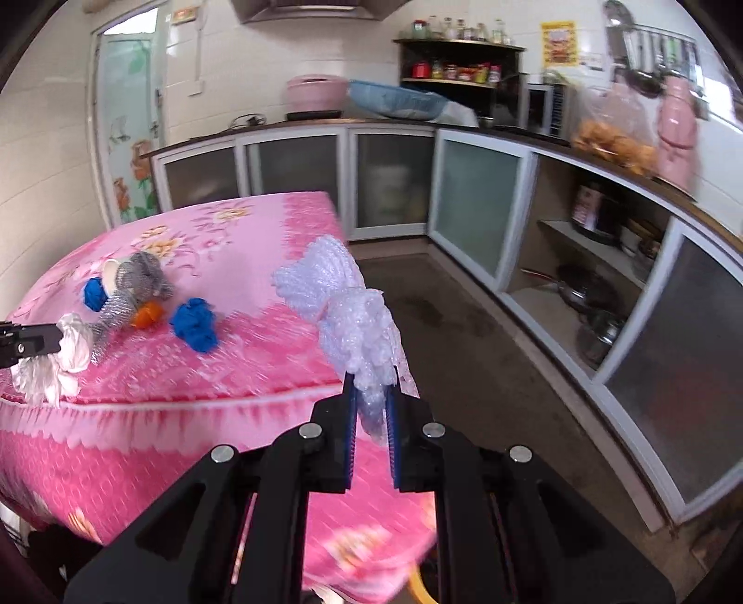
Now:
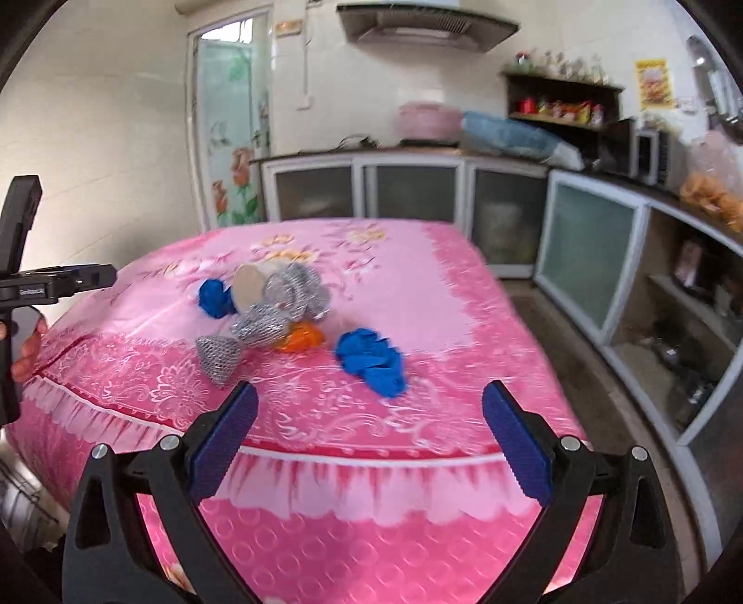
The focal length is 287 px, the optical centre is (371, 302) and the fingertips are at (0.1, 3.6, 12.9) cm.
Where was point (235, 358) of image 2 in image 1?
[104, 339]
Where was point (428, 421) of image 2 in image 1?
[230, 369]
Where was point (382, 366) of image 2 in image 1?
[195, 326]
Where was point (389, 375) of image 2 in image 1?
[200, 333]
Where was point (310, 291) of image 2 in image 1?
[151, 274]
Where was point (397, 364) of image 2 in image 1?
[207, 323]
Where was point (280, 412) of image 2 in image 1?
[131, 375]
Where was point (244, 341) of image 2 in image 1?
[108, 324]
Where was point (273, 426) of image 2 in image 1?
[125, 386]
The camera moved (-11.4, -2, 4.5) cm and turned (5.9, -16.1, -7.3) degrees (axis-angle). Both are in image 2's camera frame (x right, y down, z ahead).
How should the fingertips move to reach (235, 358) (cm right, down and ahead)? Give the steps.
Match in image 1: (104, 339)
Lens distortion: too large to triangulate
Estimated depth ≈ 25.0 cm
Right of the camera ≈ -13.1 cm
Down from the camera ≈ 5.4 cm
From the fingertips = (right, down, depth) - fingertips = (-13.1, 5.4, 25.0) - (0.1, 3.6, 12.9) = (-13.2, 1.8, 12.1) cm
Between the fingers? no
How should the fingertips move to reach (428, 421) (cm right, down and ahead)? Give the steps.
Match in image 1: (230, 369)
Lens distortion: too large to triangulate
Estimated depth ≈ 21.0 cm
Right of the camera ≈ 4.5 cm
Down from the camera ≈ 9.4 cm
From the fingertips = (right, down, depth) - fingertips = (4.5, 9.4, 21.0) - (0.1, 3.6, 12.9) = (4.4, 5.8, 8.1) cm
Between the fingers? no
